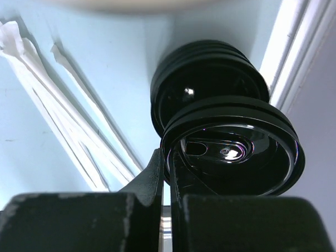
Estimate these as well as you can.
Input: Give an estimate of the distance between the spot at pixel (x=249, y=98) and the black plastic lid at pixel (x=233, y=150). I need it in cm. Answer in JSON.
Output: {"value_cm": 3.8}
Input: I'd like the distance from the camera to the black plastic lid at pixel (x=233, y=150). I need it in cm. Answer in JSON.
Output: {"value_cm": 14.6}
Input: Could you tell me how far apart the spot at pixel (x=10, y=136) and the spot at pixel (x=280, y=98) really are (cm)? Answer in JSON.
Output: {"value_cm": 31.0}
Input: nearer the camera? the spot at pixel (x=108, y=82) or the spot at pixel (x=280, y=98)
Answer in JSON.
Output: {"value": "spot at pixel (x=108, y=82)"}
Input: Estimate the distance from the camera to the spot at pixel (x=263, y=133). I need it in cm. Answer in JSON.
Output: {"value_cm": 12.2}
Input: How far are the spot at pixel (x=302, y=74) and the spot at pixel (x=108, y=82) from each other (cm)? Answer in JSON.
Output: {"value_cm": 20.1}
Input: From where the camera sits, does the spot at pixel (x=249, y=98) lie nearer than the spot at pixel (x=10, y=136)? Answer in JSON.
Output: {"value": true}
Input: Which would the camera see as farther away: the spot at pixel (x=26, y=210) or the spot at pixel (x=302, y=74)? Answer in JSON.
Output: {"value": "spot at pixel (x=302, y=74)"}
